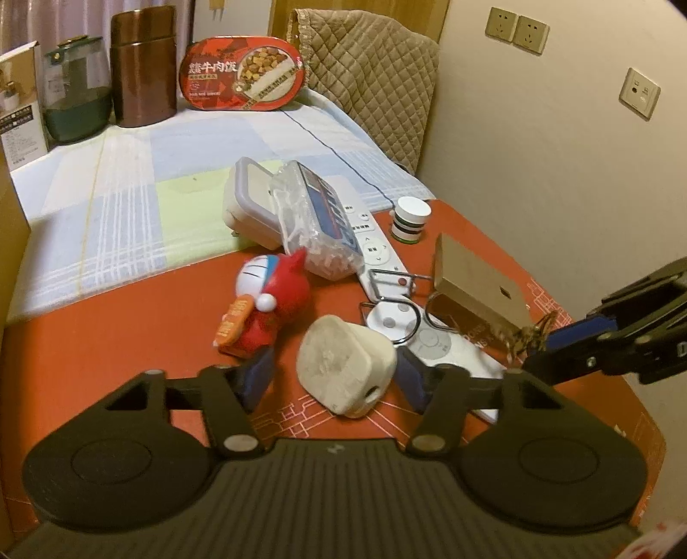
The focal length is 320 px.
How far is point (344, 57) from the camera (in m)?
0.553
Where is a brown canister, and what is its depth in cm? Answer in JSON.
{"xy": [144, 65], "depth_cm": 33.5}
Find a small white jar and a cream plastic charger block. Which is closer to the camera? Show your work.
Small white jar: at (411, 219), depth: about 26.7 cm
Cream plastic charger block: at (346, 370), depth: about 14.9 cm
Compare the depths: 14.9 < 26.7
Closer to the camera: cream plastic charger block
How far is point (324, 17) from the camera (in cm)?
47.2
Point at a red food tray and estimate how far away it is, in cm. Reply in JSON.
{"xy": [245, 73], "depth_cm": 42.9}
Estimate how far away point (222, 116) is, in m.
0.437
